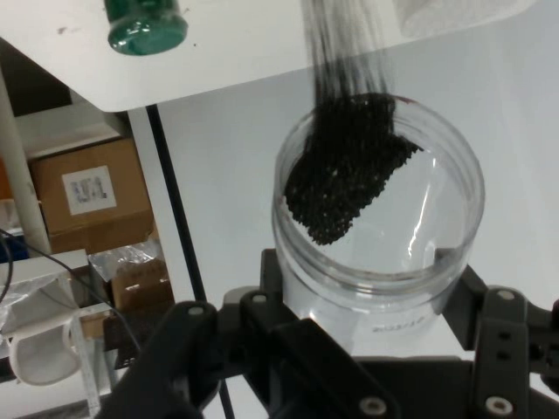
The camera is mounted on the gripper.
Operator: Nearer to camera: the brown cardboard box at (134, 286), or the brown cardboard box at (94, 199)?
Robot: The brown cardboard box at (94, 199)
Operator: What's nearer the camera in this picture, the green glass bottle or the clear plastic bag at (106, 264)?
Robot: The green glass bottle
